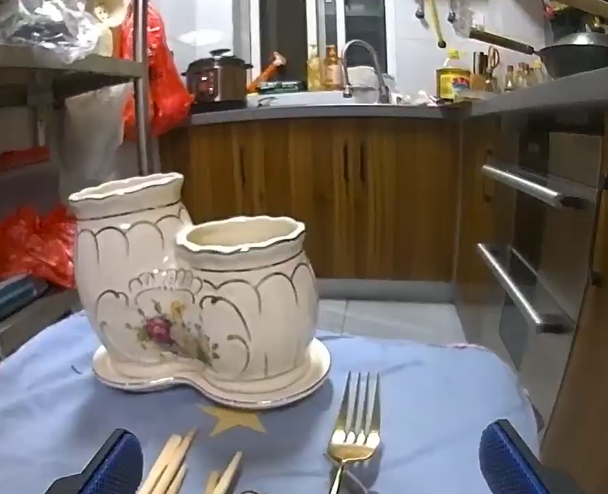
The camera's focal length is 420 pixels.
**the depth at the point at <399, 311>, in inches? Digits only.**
63.2

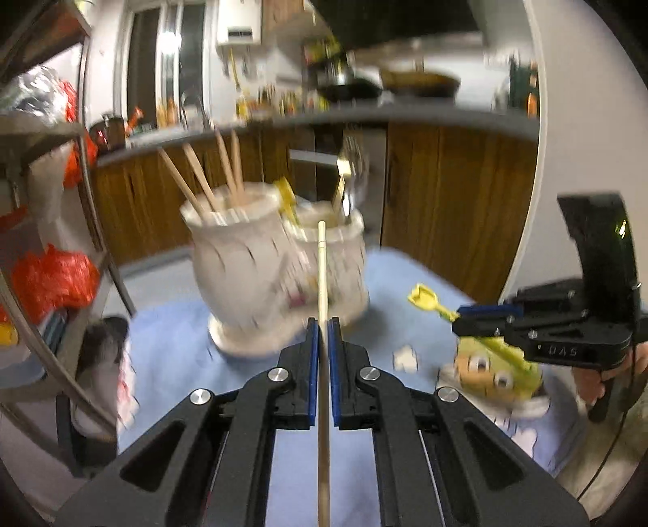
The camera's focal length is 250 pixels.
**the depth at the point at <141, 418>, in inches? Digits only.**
5.9

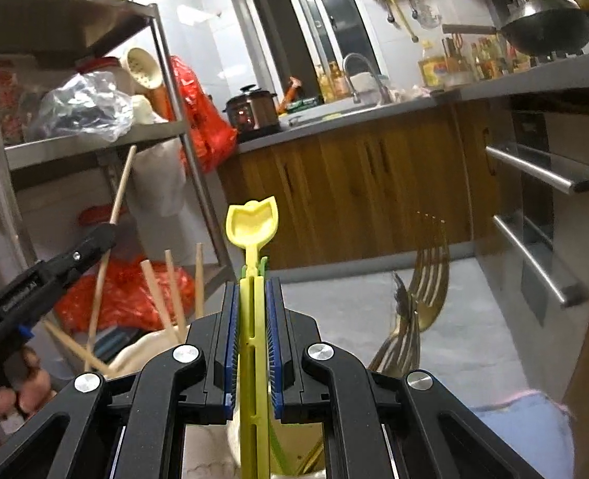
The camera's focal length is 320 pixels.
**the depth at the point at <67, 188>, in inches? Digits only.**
30.7

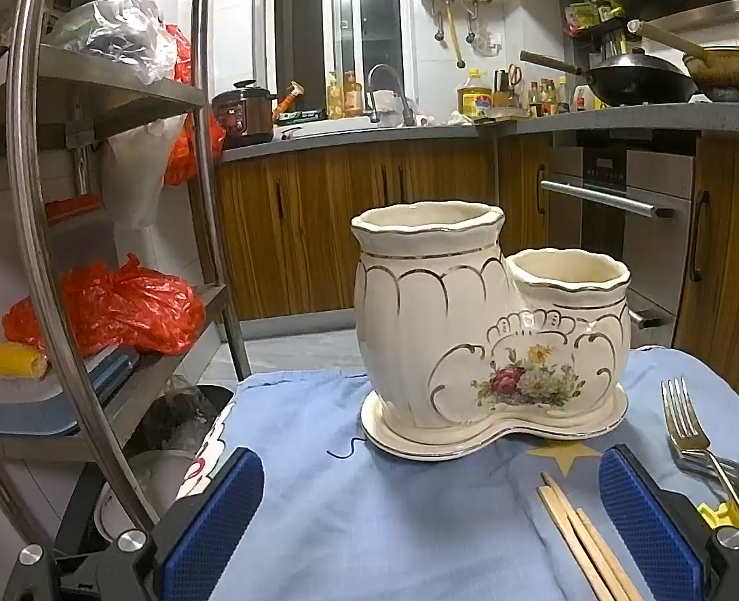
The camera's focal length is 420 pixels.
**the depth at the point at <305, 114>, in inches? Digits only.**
78.6

